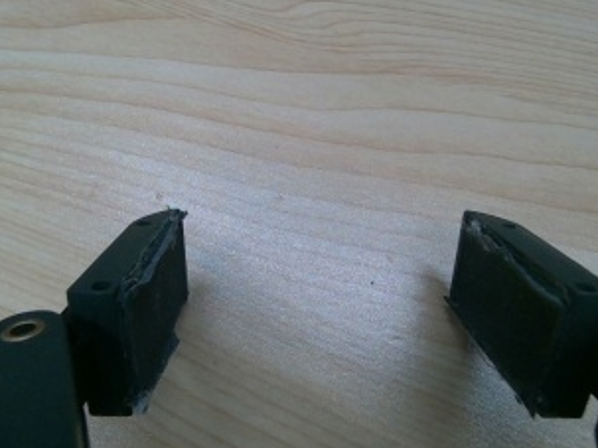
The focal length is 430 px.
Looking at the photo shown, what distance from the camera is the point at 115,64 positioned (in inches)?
5.59

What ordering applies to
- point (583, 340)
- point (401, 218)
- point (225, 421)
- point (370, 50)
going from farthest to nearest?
point (370, 50)
point (401, 218)
point (225, 421)
point (583, 340)

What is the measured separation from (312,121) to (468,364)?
7.9 centimetres

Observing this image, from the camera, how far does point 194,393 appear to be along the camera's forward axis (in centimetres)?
9.4

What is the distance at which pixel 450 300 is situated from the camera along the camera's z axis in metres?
0.104

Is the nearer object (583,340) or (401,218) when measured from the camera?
(583,340)

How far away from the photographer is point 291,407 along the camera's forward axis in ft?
0.306

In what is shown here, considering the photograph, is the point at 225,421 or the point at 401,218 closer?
the point at 225,421

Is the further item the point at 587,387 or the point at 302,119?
the point at 302,119

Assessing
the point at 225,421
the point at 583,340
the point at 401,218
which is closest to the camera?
the point at 583,340

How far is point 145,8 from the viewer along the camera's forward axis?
0.513 ft

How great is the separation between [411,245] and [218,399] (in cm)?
6.0

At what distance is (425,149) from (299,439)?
8.6cm

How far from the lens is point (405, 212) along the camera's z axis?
117 millimetres

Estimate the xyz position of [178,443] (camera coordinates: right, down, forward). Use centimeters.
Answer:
(-2.5, 4.6, 8.9)

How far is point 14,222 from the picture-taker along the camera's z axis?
0.113 metres

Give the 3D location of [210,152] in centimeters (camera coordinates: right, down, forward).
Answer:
(-2.6, -2.1, 12.5)

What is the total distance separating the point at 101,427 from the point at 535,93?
0.154 m

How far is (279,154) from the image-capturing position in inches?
4.94

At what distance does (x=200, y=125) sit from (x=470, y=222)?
8.3cm

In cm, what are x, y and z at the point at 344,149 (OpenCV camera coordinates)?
(1.3, -2.2, 12.7)

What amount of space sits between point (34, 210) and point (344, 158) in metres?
0.088

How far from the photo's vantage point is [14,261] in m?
0.108
